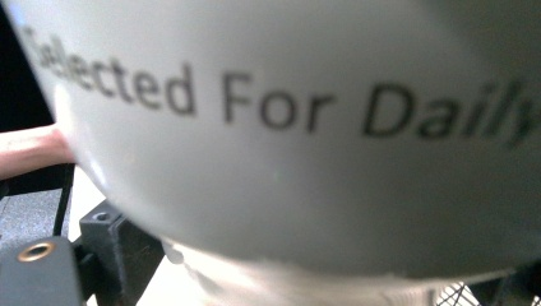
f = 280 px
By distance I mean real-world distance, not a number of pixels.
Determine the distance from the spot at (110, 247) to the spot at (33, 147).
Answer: 36.2 cm
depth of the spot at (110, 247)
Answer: 6.8 cm
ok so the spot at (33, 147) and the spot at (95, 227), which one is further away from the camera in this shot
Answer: the spot at (33, 147)
